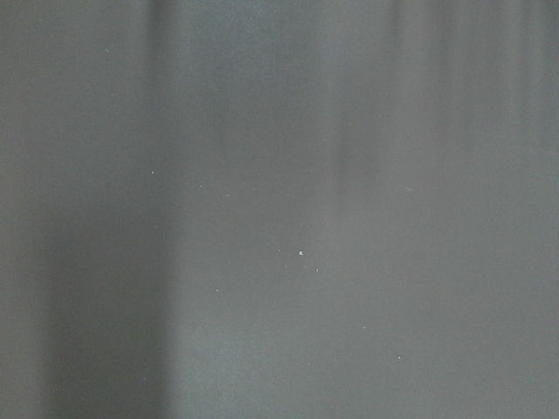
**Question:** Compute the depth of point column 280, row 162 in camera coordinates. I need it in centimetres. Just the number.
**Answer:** 33.7

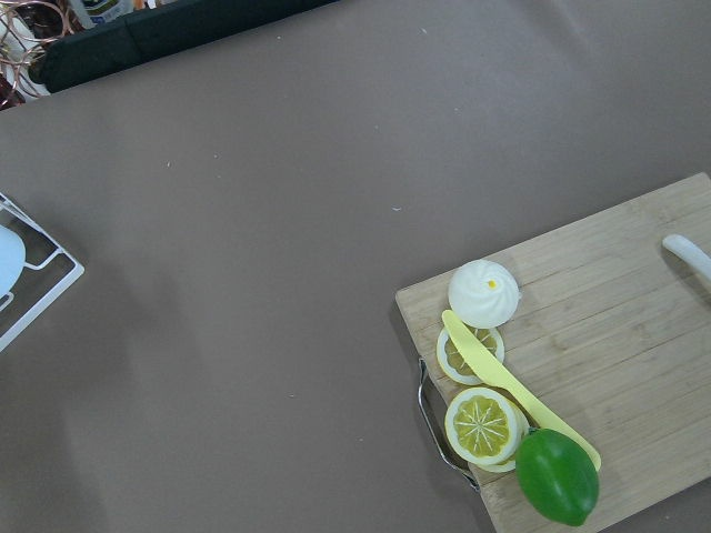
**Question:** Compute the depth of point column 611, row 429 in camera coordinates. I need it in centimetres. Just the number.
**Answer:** 42.3

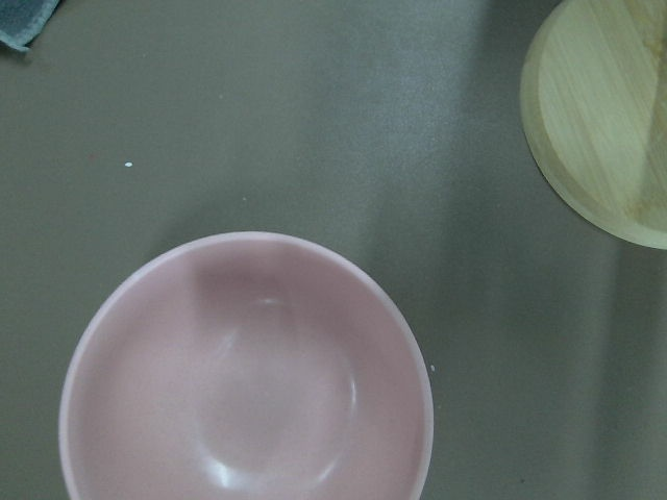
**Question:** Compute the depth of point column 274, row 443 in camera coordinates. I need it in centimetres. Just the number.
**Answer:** 22.3

